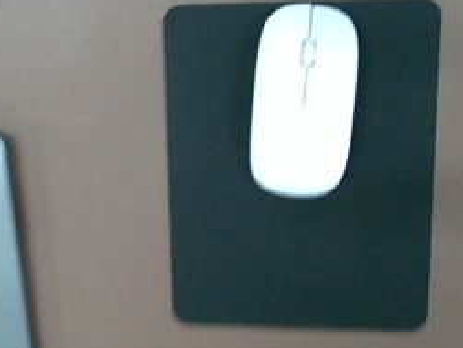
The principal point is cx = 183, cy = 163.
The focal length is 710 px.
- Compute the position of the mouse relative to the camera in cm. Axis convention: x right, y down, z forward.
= (7.2, -6.4, 40.2)
